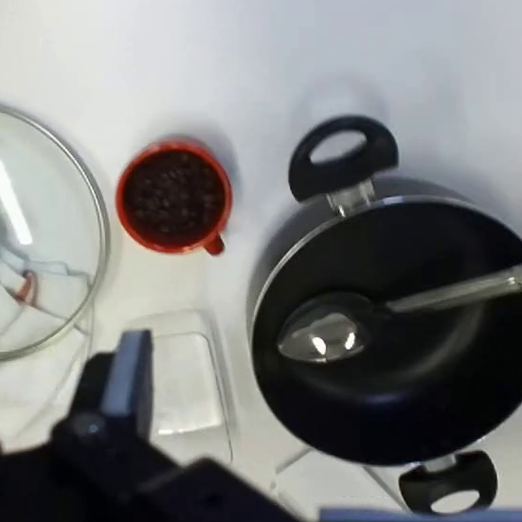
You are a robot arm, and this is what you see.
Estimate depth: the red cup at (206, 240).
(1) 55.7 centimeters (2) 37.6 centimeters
1
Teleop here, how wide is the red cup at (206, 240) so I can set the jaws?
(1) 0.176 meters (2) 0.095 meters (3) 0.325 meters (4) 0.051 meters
2
